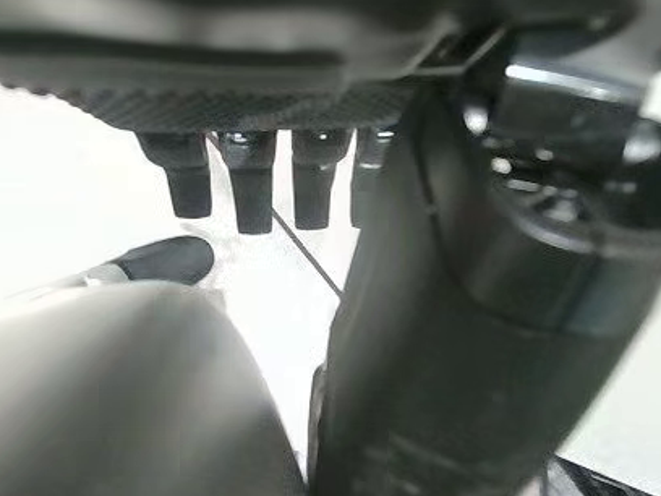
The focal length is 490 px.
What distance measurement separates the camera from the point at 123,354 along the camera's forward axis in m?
0.084

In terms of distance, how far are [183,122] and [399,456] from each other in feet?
0.189

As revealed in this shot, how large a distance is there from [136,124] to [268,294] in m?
0.569

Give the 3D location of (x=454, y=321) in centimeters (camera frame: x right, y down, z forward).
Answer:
(1.3, 0.8, 5.1)

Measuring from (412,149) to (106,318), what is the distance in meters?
0.069

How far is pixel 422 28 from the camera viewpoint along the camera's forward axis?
0.050m

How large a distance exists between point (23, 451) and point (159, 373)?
2.3cm

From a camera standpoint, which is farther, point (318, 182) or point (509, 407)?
point (318, 182)

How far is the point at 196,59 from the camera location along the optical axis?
5.3 centimetres

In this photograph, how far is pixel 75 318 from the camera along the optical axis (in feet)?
0.306

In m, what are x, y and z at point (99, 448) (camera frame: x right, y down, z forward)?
(-0.033, 0.029, 0.068)

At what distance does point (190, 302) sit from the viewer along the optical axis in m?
0.113

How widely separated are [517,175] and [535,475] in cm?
4.0

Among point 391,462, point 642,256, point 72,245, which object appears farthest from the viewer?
point 72,245

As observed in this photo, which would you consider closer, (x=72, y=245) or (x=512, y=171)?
(x=512, y=171)

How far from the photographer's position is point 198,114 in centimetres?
7.2

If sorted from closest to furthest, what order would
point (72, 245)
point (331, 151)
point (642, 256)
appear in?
point (642, 256) < point (331, 151) < point (72, 245)

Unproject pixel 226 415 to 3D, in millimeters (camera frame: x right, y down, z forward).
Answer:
(-19, 30, 85)

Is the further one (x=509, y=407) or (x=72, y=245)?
(x=72, y=245)

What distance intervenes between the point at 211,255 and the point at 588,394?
0.588 m

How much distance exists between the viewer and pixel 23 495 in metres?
0.059

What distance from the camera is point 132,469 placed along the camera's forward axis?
0.221ft

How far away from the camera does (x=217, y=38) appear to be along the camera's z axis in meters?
0.052
